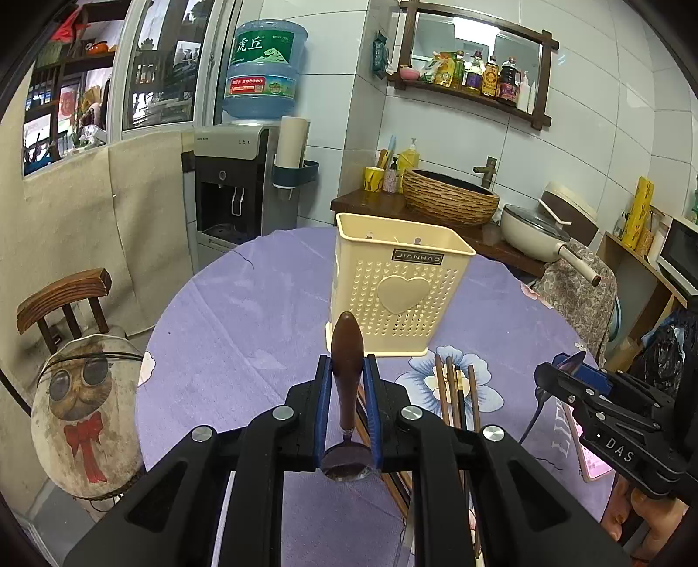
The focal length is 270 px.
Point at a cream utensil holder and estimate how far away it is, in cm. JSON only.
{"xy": [397, 288], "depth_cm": 26.5}
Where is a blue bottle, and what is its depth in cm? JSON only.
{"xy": [262, 70], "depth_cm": 58.6}
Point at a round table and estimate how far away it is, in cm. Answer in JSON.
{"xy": [244, 305], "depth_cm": 36.3}
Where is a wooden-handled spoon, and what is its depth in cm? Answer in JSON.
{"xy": [347, 349], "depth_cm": 12.0}
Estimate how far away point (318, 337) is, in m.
0.337
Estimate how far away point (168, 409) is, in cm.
20.9
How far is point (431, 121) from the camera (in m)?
1.008
